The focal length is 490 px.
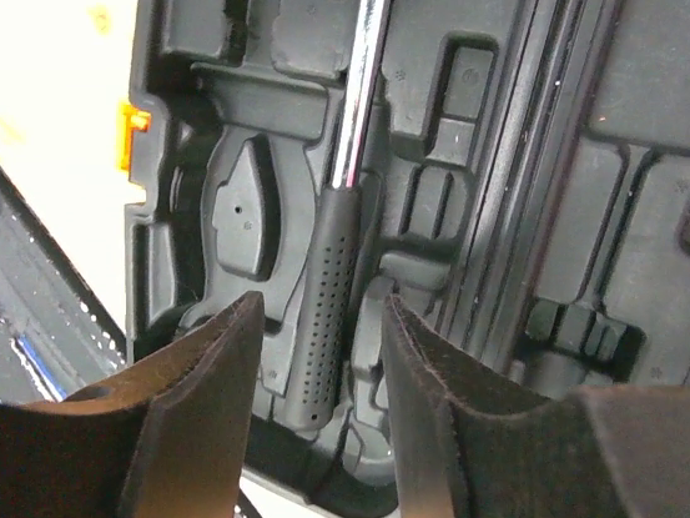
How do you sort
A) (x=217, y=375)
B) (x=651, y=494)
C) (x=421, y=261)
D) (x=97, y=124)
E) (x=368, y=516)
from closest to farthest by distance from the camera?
1. (x=651, y=494)
2. (x=217, y=375)
3. (x=421, y=261)
4. (x=368, y=516)
5. (x=97, y=124)

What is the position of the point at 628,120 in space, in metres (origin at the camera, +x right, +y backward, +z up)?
(0.084, -0.141, 0.041)

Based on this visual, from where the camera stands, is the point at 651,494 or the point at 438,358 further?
the point at 438,358

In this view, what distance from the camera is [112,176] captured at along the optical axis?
0.808 ft

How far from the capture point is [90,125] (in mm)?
244

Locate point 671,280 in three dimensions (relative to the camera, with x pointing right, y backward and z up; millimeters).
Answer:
(95, -141, -6)

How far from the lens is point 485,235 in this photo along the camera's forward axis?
0.15m

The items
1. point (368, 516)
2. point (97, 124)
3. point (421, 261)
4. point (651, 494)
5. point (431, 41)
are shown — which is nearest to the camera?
point (651, 494)

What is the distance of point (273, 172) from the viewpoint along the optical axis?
199 mm

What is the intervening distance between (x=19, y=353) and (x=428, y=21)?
0.31 m

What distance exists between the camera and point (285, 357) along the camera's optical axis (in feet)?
0.68

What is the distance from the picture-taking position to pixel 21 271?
0.29 metres

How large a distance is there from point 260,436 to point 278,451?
0.01 metres

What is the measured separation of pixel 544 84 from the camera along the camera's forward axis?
137 millimetres

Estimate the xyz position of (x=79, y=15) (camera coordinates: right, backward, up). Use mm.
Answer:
(-131, -231, 120)

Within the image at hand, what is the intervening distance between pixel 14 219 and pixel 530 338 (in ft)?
0.94

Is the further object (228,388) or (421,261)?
(421,261)

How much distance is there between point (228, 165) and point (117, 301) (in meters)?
0.12

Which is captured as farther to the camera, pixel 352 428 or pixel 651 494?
pixel 352 428

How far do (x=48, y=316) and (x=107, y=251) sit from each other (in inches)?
2.76

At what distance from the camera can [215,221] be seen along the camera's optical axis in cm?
20.3

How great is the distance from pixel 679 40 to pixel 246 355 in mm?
146

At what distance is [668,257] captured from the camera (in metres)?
0.14
